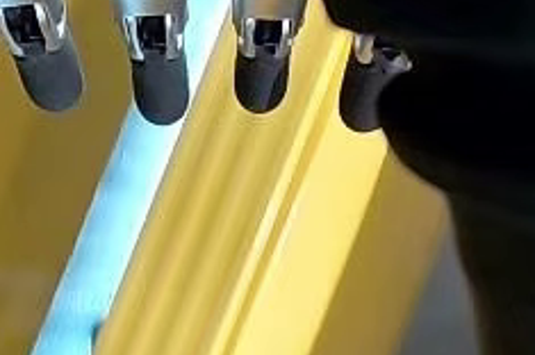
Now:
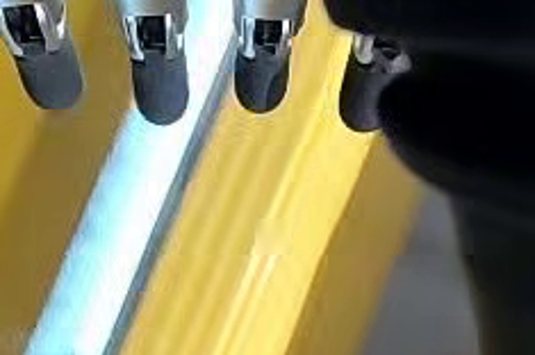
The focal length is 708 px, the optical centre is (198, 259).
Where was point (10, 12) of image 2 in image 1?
on the gripper
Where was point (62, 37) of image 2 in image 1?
on the gripper
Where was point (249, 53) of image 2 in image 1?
on the gripper
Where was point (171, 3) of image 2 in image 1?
on the gripper
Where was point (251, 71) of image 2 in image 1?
on the gripper
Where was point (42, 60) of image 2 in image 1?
on the gripper
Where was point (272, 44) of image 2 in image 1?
on the gripper
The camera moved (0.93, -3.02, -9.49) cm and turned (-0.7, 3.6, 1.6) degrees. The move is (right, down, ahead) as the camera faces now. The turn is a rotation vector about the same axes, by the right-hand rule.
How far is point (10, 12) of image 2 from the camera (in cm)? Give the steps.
Match in image 1: it moves with the camera, so can't triangulate
Estimated depth ≈ 14.6 cm
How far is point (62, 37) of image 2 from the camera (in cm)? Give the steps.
Match in image 1: it moves with the camera, so can't triangulate
Estimated depth ≈ 16.6 cm
